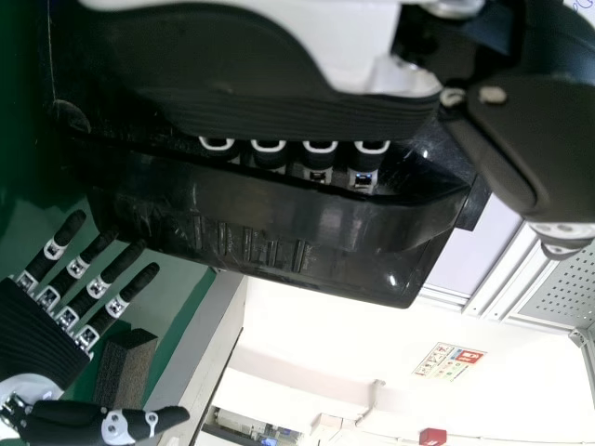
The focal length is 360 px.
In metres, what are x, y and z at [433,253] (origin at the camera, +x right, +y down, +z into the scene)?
(0.082, 0.025, 0.220)

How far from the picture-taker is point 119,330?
0.400m

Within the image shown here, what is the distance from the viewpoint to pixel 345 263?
9.20 inches

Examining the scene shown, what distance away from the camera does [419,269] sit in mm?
227

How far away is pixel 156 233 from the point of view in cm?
25.1

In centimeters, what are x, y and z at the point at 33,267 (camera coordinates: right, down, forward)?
(-16.9, 3.3, 18.3)

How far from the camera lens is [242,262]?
25.1 centimetres

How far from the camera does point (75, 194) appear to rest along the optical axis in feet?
0.926

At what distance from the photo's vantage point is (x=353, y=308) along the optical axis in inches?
34.25

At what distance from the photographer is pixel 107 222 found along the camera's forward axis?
255 millimetres

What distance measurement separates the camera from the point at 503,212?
23.69 inches

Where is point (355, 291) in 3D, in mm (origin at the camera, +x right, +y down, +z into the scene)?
(35, 54, 248)
